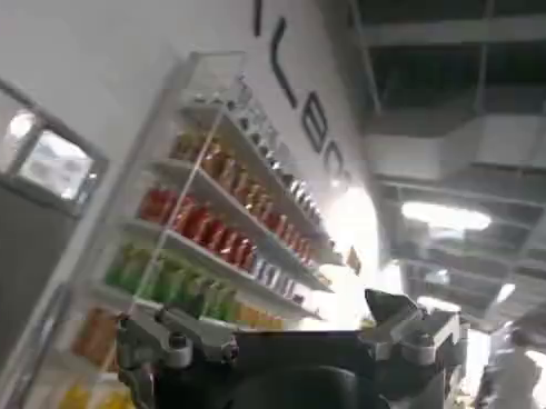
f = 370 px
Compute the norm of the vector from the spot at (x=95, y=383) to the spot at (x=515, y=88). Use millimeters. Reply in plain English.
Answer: Measured point to point, the spot at (x=95, y=383) and the spot at (x=515, y=88) are 4777 millimeters apart.
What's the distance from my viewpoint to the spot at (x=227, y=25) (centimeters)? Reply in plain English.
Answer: Relative to the camera, the spot at (x=227, y=25) sits at a depth of 220.2 centimeters.
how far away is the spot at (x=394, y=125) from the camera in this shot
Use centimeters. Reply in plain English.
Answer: The camera sees the spot at (x=394, y=125) at a depth of 472.7 centimeters.
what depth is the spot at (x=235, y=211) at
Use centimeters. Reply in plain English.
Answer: Measured from the camera, the spot at (x=235, y=211) is 213.2 centimeters away.
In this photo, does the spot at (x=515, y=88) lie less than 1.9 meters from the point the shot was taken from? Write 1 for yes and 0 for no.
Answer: 0
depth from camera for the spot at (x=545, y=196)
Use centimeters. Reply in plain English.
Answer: The distance between the lens and the spot at (x=545, y=196) is 494.1 centimeters.
